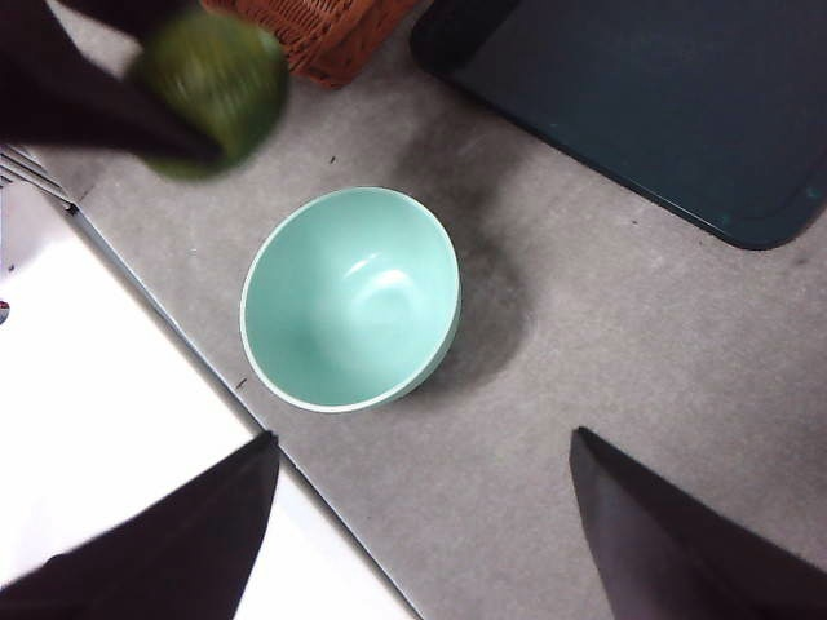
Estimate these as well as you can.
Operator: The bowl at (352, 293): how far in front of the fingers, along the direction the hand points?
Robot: Roughly 8.9 inches ahead of the tips.
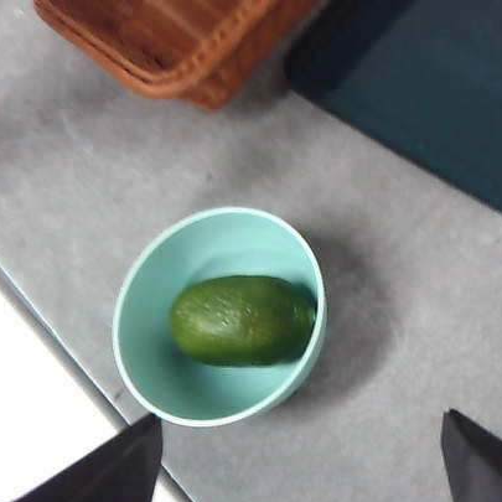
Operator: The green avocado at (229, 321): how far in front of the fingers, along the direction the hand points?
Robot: Roughly 6.4 inches ahead of the tips.
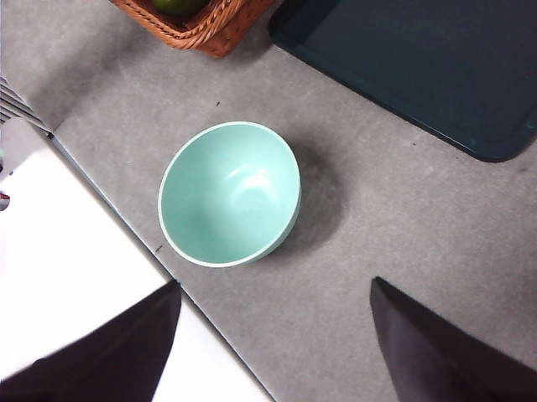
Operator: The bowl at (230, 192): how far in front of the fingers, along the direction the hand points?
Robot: Roughly 8.9 inches ahead of the tips.
